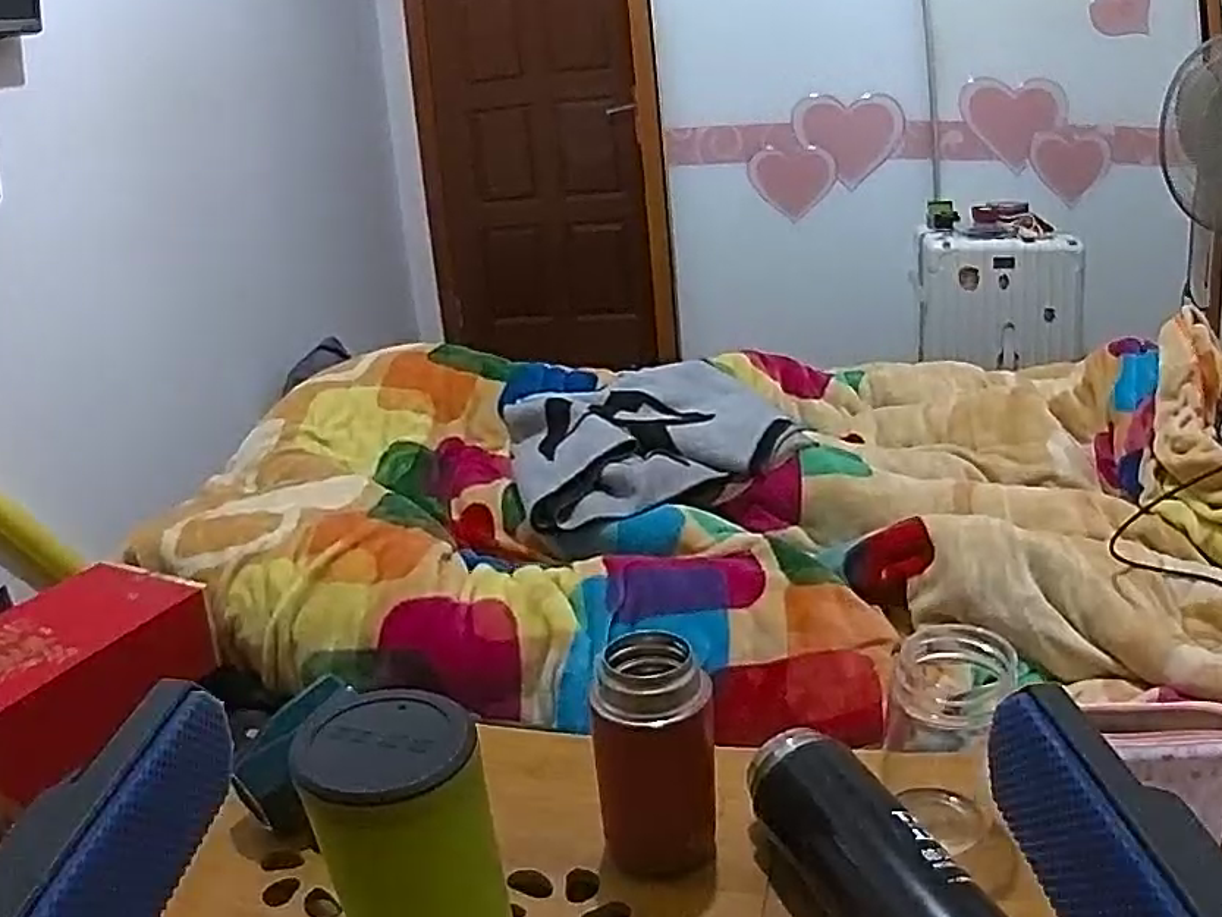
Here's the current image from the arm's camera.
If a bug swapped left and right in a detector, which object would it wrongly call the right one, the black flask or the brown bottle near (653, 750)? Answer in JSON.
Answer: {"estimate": "the brown bottle"}
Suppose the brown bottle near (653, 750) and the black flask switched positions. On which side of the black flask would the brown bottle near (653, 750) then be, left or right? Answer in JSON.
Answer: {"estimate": "right"}
